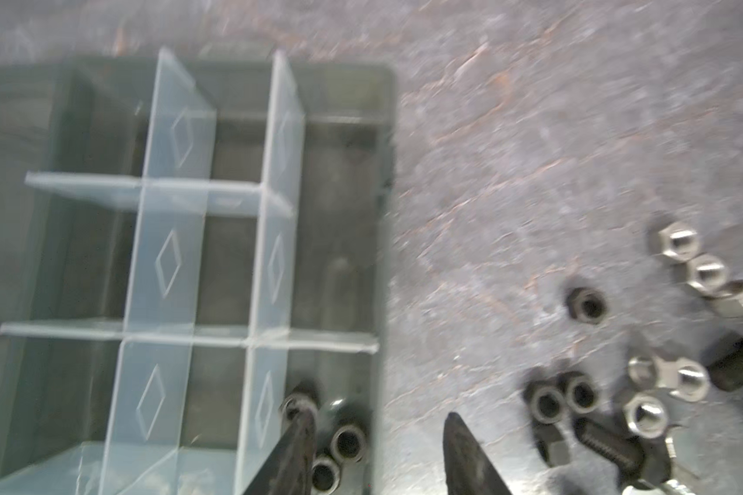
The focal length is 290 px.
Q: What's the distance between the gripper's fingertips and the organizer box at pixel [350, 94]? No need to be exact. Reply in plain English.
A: It's 173 mm.
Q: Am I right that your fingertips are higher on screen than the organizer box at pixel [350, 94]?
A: No.
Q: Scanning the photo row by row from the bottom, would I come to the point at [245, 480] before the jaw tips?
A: Yes.
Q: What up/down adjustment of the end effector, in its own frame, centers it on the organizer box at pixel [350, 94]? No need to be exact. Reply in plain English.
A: Move 91 mm up.
